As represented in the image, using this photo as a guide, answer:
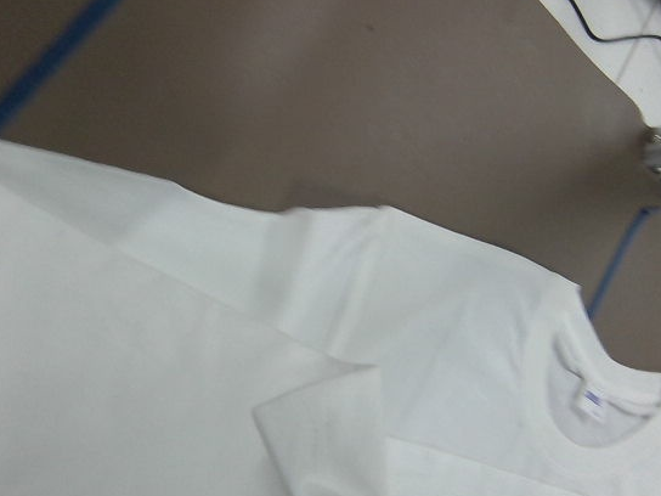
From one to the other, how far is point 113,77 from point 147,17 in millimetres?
36

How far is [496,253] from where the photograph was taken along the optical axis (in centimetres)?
39.3

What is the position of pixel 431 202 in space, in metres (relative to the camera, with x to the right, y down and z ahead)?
(0.066, -0.030, 0.368)

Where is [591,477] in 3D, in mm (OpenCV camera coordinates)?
(199, 175, 434)

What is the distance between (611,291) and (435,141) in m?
0.199

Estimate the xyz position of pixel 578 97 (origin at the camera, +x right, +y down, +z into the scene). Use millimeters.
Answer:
(189, -114, 431)

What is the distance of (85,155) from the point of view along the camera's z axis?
273 mm

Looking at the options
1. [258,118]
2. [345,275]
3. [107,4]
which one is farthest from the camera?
[345,275]

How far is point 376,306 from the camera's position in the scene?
1.137 ft

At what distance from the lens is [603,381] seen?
0.440 m

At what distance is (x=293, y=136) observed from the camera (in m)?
0.324

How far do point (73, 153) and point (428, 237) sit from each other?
21.4 cm

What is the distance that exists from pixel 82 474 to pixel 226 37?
9.02 inches

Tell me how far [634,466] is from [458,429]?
0.189 m

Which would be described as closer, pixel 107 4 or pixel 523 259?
pixel 107 4

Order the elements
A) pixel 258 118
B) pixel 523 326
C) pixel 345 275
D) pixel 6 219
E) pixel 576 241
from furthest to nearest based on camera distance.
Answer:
pixel 576 241
pixel 523 326
pixel 345 275
pixel 258 118
pixel 6 219

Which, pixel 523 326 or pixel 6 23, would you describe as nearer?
pixel 6 23

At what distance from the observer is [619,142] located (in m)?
0.451

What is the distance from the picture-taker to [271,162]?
31.7 centimetres

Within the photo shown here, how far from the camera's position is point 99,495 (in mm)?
252

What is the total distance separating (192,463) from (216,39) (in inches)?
8.57

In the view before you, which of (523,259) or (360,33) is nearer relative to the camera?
(360,33)

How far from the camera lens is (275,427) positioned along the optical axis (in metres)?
0.190
